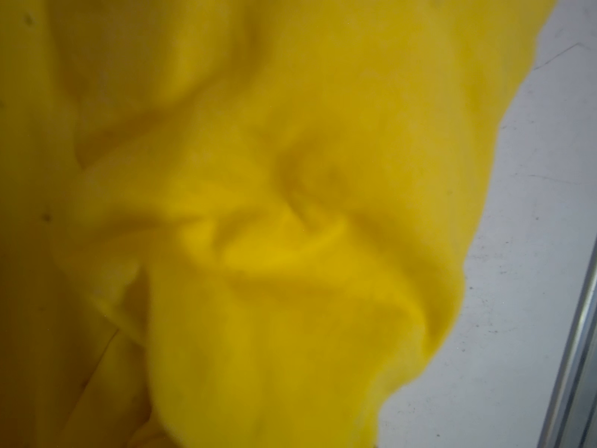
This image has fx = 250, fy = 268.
- the spot at 548,339 distance from lens (centimeters): 17.4
- camera proximity the spot at 156,44 vs the spot at 528,397: spot at 156,44
- the spot at 78,32 depth (from camera) (centimeters): 7.5
- the spot at 39,146 depth value (centimeters): 8.0
- estimated 3D distance, the spot at 156,44 to the spot at 83,320 (centimeters): 9.3
